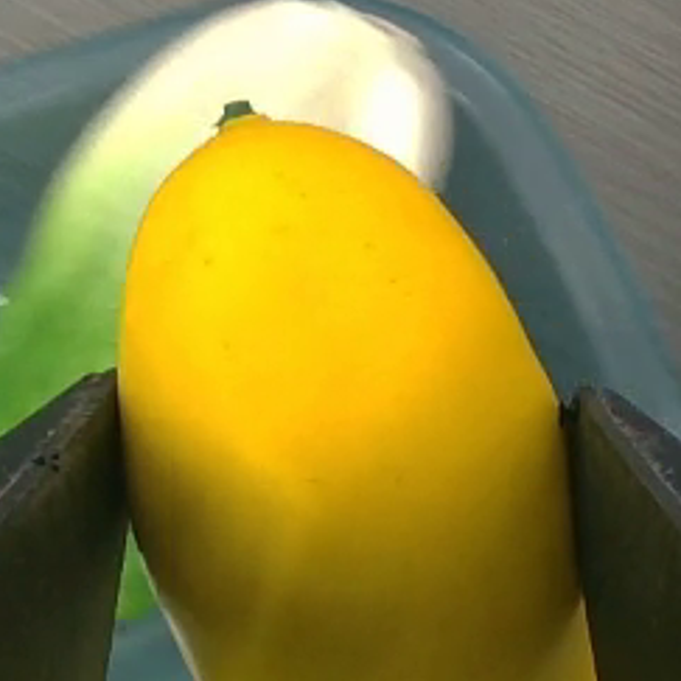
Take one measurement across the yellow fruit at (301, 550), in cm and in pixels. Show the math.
Actual size ≈ 5.0 cm
Edge pixels: (153, 572), (569, 513)
Size in the image = √((569 - 153)² + (572 - 513)²) = 420 px
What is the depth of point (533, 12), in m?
0.427
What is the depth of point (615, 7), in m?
0.432
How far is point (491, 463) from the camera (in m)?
0.123
